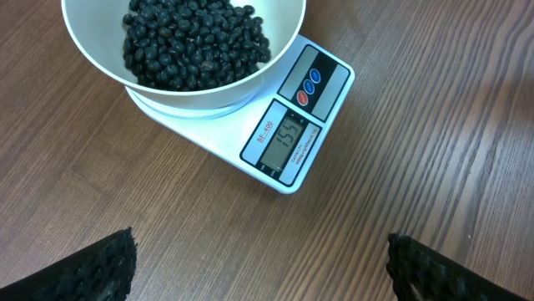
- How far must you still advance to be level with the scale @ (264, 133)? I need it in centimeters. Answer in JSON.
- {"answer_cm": 16.4}
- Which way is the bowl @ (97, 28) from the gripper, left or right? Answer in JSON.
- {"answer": "left"}
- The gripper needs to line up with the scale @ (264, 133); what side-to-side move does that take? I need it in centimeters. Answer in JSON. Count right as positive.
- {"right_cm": -0.3}
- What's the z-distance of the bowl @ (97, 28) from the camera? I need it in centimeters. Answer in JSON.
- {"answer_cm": 20.1}
